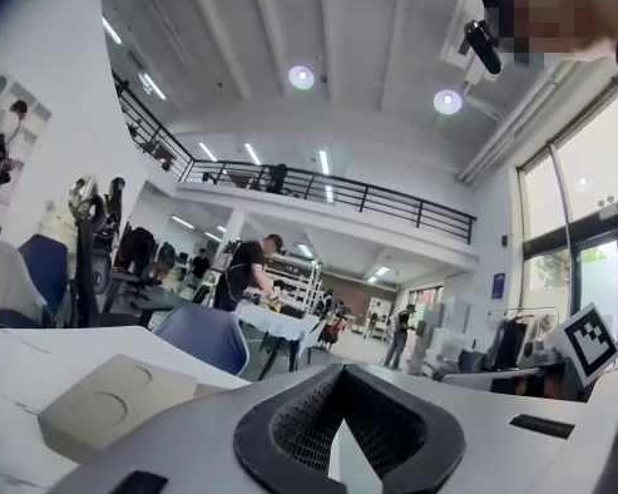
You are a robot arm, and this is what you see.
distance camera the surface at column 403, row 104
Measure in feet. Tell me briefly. That's 12 ft.
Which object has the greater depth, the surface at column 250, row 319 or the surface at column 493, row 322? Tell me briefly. That's the surface at column 493, row 322.
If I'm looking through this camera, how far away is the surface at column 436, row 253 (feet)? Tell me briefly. Maybe 11 ft.
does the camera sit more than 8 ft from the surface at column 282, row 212 Yes
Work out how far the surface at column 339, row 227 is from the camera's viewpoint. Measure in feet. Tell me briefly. 12 ft or so.
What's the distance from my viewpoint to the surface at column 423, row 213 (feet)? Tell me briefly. It's about 12 ft away.
